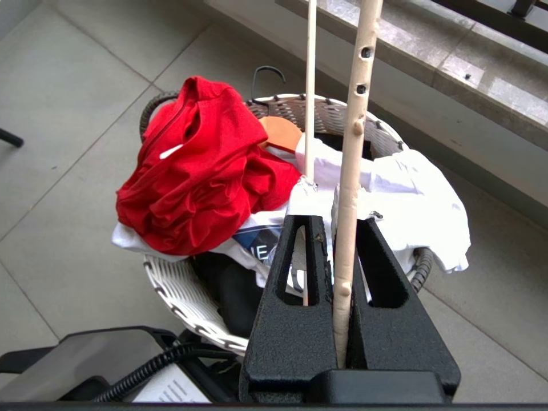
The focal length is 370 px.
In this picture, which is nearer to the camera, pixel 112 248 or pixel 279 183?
pixel 279 183

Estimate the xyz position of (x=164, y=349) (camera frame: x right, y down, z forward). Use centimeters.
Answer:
(-15.6, 20.6, 53.9)

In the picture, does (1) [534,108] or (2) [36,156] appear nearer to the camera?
(1) [534,108]

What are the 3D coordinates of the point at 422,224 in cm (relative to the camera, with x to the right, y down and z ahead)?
(16.0, 2.0, 39.0)

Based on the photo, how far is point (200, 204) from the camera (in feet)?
1.403

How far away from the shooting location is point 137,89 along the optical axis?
105.1cm

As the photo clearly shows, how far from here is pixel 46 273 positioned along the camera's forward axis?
94.1cm

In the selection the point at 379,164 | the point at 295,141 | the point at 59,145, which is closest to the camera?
the point at 379,164

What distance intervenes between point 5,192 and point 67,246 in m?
0.283

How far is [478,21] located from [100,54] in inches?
40.75

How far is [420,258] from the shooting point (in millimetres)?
380

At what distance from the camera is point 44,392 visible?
1.865 feet

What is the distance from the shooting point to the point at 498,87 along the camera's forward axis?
0.509 m

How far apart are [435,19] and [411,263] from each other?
407mm

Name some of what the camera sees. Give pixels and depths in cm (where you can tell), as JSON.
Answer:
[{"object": "hanger", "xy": [353, 142]}, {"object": "garment", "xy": [196, 171], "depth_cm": 40.0}]

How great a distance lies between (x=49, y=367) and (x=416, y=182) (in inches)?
23.67

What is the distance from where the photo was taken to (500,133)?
55.8 centimetres

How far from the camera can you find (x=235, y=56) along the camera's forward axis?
1000 millimetres
